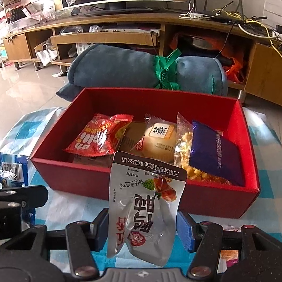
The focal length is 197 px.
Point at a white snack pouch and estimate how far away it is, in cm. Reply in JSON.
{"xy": [146, 211], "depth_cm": 13.4}
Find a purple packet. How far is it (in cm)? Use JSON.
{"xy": [216, 154], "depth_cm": 22.5}
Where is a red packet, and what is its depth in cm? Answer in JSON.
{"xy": [99, 138], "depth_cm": 27.8}
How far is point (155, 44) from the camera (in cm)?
70.8
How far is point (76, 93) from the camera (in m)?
0.385
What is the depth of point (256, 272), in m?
0.051
